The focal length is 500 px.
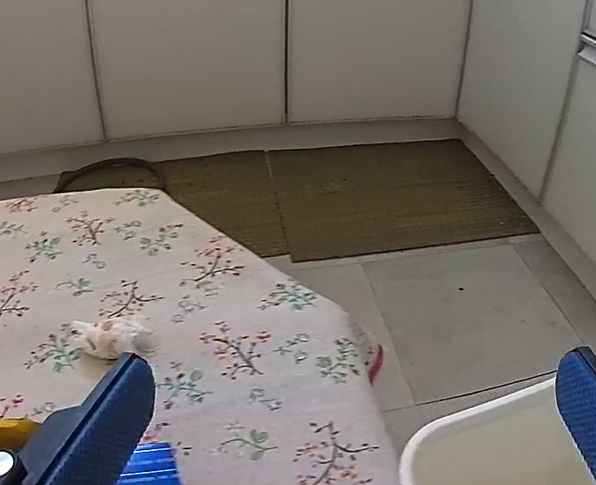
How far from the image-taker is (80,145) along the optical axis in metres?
1.031

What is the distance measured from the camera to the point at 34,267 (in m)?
0.429

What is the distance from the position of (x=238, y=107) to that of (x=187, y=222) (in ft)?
1.972

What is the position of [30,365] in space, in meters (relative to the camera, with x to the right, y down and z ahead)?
(-0.214, 0.098, 0.349)

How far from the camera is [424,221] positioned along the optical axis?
93.5 cm

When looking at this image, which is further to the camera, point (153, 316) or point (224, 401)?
point (153, 316)

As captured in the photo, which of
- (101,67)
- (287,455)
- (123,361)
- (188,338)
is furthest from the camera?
(101,67)

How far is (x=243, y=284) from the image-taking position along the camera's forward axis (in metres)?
0.439

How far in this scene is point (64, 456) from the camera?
2.93 inches

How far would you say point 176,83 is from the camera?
981 millimetres

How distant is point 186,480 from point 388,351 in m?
0.459

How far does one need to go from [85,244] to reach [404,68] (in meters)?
0.820

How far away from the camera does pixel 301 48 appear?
38.43 inches

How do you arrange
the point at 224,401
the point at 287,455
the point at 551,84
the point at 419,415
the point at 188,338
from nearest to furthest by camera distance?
1. the point at 287,455
2. the point at 224,401
3. the point at 188,338
4. the point at 419,415
5. the point at 551,84

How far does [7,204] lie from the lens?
50.1cm

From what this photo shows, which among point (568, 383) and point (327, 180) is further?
point (327, 180)

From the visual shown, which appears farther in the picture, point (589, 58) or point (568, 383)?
point (589, 58)

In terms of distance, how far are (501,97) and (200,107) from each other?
0.624 meters

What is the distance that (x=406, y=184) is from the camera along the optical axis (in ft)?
3.420

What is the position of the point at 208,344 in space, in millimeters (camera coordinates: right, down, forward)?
(-69, 77, 372)

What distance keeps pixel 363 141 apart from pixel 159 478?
1006mm

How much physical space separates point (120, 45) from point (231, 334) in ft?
2.511

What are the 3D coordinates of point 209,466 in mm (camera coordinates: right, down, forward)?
(-59, 141, 291)
